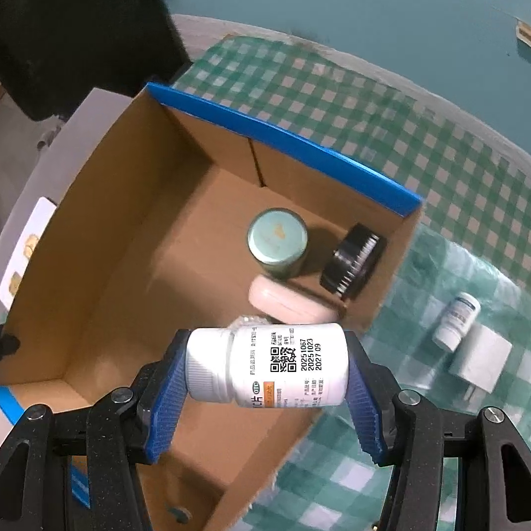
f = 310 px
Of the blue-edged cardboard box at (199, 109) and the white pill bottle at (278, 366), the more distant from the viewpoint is the blue-edged cardboard box.
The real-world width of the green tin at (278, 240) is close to 0.043 metres.
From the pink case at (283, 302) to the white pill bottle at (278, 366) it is 0.125 metres.
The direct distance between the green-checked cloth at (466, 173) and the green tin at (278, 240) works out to 0.637 metres.
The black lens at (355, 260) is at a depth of 0.205 metres.
